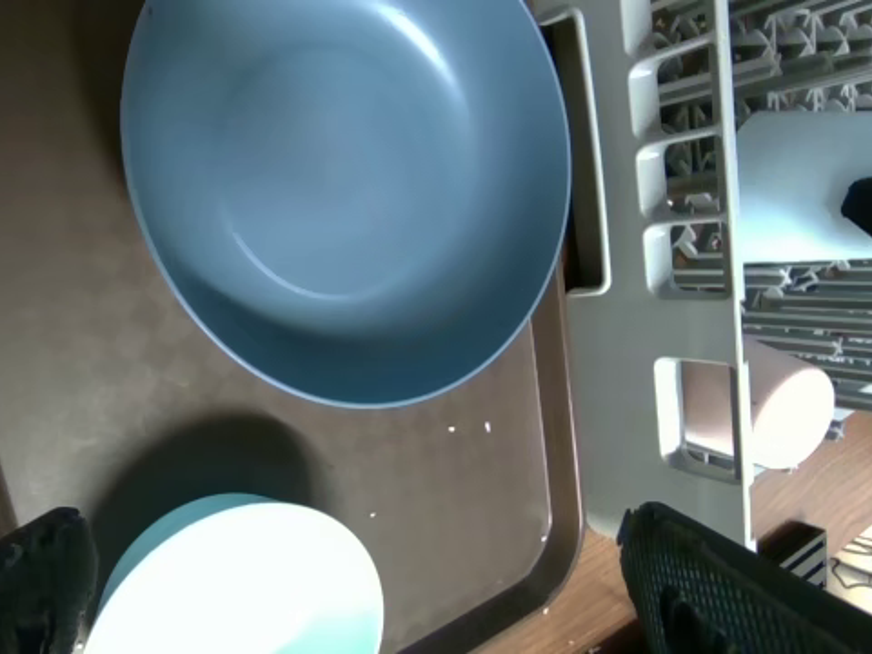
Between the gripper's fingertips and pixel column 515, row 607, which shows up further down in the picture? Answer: pixel column 515, row 607
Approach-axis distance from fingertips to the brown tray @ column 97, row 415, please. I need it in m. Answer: 0.124 m
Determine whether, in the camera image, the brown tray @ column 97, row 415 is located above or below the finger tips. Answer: above
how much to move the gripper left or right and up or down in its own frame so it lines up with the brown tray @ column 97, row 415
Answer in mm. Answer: 101 mm left / 62 mm down
